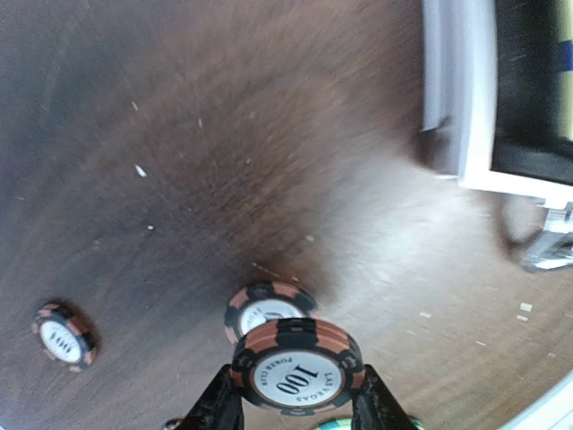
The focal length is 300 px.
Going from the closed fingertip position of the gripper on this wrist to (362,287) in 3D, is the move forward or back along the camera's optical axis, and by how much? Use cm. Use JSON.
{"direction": "forward", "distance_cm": 2.3}

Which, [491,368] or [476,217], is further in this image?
[491,368]

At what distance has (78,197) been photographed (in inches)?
3.99

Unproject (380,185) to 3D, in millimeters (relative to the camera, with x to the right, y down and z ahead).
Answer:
(31, -14, 104)

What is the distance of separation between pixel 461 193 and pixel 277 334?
8.7 cm

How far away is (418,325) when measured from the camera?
124mm

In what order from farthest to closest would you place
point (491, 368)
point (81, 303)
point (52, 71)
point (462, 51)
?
point (491, 368), point (81, 303), point (52, 71), point (462, 51)

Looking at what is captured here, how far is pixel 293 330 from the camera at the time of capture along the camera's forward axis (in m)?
0.077

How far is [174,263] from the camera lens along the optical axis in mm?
111

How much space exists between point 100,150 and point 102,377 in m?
0.124

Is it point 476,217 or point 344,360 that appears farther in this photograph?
point 476,217

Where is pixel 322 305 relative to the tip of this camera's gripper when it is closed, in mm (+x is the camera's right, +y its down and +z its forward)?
(10, -20, 25)

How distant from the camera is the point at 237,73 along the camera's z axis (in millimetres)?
91

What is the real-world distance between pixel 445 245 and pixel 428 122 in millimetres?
50

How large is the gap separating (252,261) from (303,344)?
0.146 ft

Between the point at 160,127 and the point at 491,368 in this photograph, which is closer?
the point at 160,127

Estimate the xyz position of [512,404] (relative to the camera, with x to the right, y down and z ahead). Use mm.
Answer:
(160, 132, 153)

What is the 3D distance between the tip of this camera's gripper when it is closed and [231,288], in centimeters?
4.3

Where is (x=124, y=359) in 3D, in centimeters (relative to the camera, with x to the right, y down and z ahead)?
(-8.6, 6.9, 12.6)

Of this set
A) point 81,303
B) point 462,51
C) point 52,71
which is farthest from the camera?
point 81,303

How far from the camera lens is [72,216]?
0.104 m

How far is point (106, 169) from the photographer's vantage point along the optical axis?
3.89 inches

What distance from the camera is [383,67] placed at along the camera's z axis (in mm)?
91

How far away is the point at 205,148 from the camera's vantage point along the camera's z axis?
0.098 m

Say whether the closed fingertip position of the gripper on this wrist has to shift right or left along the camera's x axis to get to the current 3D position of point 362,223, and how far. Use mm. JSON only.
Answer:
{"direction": "right", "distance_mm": 24}

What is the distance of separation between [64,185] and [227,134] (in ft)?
0.244

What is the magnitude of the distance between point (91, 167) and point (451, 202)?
14.1 cm
